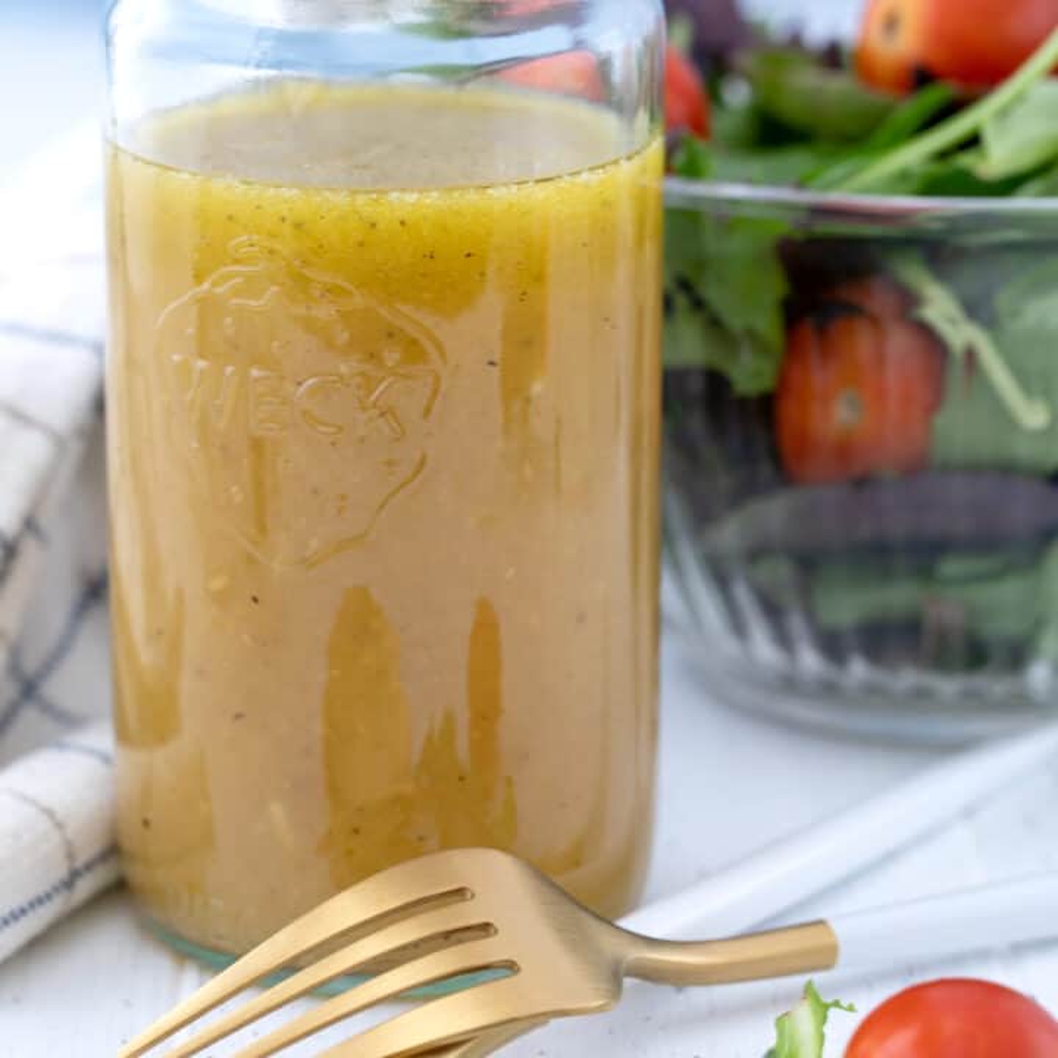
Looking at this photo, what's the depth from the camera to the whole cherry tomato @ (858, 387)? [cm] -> 47.3 cm
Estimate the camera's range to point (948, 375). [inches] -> 18.5 in
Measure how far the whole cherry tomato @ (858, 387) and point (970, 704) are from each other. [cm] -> 5.7 cm
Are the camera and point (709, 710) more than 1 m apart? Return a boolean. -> false
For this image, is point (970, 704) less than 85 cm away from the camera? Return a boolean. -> true
